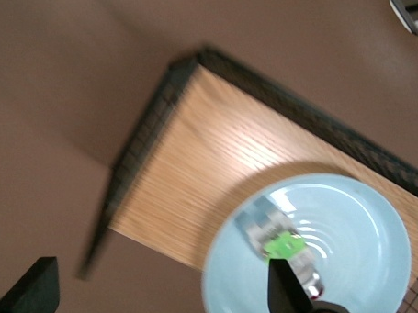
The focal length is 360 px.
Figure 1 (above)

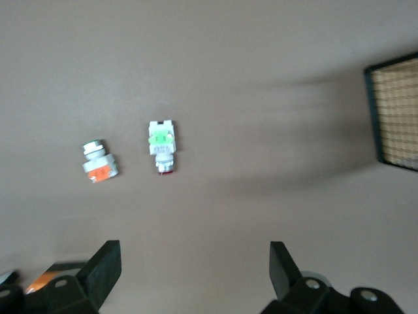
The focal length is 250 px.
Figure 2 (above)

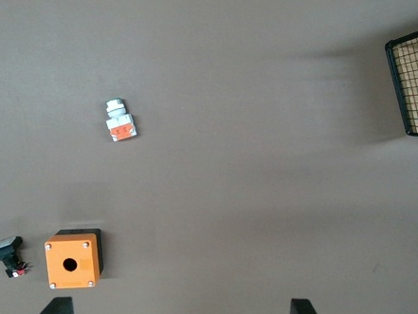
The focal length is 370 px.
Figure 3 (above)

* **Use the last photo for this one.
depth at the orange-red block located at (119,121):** 57.3 cm
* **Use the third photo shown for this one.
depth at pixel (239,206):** 62.9 cm
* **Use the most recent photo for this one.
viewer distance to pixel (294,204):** 63.4 cm
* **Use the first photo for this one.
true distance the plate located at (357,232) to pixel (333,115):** 19.6 cm
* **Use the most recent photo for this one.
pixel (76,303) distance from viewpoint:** 62.9 cm
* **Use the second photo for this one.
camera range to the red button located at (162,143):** 39.2 cm
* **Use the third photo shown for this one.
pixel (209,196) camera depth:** 62.4 cm
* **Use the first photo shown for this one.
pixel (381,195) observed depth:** 30.6 cm
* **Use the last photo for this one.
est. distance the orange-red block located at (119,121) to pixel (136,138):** 4.7 cm
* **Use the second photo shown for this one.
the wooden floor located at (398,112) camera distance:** 37.6 cm
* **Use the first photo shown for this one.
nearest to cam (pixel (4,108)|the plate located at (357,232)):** the plate located at (357,232)
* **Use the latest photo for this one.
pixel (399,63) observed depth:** 60.7 cm
